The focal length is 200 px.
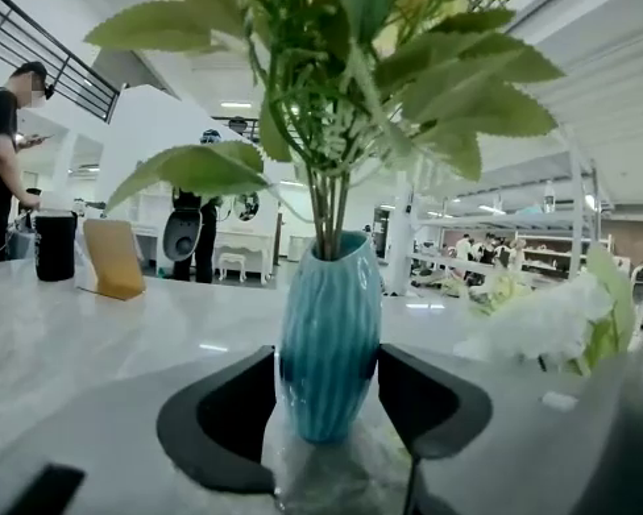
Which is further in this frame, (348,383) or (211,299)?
(211,299)

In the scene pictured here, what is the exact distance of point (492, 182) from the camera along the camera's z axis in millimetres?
1514

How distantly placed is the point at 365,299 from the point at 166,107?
475.1 centimetres

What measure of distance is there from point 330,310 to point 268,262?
3.180m

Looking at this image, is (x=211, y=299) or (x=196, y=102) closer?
(x=211, y=299)

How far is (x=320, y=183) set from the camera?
0.277 ft

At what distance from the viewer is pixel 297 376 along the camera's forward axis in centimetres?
8.9

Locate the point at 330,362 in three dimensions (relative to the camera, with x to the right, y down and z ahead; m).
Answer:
(0.004, 0.047, 0.084)

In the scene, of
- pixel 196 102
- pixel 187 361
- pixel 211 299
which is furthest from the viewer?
pixel 196 102

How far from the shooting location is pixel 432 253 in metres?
2.173

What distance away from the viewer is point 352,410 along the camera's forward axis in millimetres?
95

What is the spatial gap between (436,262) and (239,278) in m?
2.762

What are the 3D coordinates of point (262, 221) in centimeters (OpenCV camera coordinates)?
(-98.7, -59.5, 324.9)

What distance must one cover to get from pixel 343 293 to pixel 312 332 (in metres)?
0.022

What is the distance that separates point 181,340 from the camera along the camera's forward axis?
0.176 metres

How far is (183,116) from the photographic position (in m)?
2.714

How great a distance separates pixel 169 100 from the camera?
2.600 m

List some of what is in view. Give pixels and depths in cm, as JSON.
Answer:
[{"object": "teal vase", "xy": [327, 314], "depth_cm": 8.5}]
